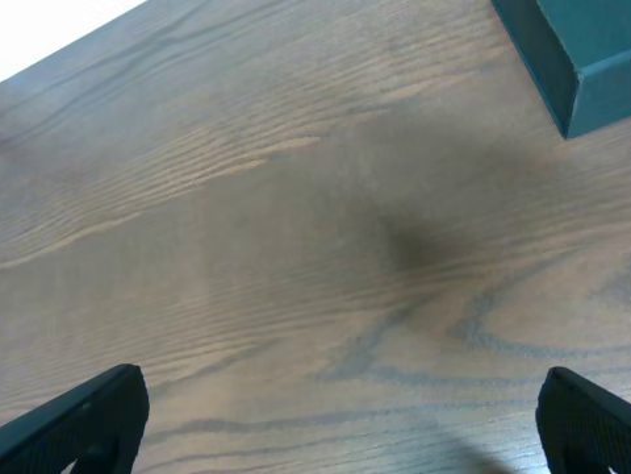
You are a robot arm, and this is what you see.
hand lateral shift for the box at (619, 54): Right by 7.0 inches
Wrist image vertical direction from the tool axis for the box at (619, 54): Up
fingertips to the box at (619, 54) along approach axis: 8.7 inches
